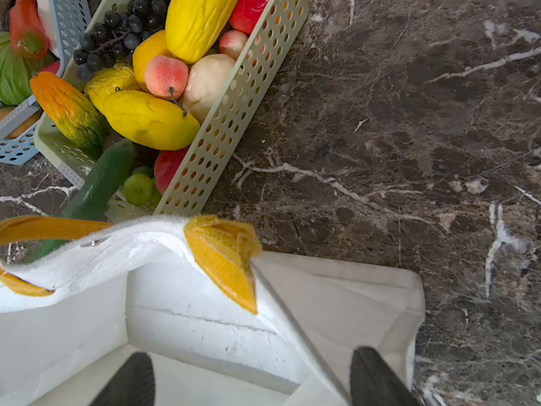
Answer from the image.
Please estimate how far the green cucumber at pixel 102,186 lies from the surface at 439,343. 32.0 centimetres.
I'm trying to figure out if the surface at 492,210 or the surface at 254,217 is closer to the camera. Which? The surface at 492,210.
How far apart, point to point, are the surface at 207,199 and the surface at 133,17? 20.9 centimetres.
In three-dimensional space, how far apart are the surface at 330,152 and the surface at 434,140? 9.3 centimetres.
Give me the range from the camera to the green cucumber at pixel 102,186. 32.1 centimetres.
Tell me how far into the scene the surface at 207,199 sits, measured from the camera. 38.8 centimetres.
